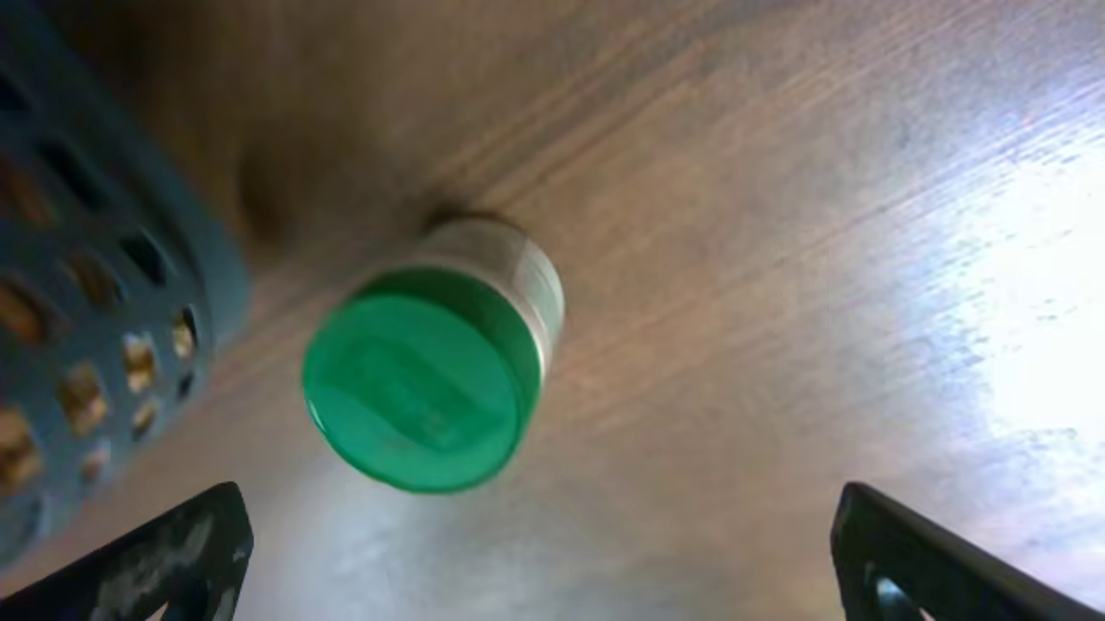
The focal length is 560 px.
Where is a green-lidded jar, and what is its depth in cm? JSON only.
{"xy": [432, 351], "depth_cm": 15.0}
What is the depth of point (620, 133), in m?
0.200
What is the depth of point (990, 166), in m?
0.185
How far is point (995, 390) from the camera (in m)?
0.215
